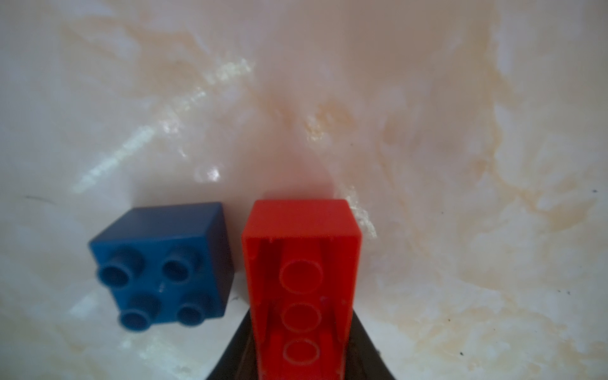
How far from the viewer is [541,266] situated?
102 mm

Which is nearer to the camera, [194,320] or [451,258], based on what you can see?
[194,320]

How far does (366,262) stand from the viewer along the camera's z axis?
0.304 ft

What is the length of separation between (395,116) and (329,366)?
8.1 cm

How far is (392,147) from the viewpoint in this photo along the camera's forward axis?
0.245 feet

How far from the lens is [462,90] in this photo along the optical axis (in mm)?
70

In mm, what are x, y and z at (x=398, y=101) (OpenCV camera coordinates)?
(32, -26, 69)

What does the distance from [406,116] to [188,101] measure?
0.229ft

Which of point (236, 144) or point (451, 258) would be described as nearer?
point (236, 144)

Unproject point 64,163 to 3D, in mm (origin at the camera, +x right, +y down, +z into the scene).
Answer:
(-75, -6, 68)

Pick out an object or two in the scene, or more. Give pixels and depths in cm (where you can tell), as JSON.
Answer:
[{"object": "blue cube", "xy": [165, 263], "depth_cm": 5.9}, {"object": "red brick", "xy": [301, 263]}]

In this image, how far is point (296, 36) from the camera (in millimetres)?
61

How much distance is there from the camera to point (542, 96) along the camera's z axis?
7.2 centimetres

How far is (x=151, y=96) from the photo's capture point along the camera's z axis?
0.207ft

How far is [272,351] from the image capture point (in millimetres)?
71

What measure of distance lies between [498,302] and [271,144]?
0.449ft

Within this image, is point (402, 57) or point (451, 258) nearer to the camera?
point (402, 57)
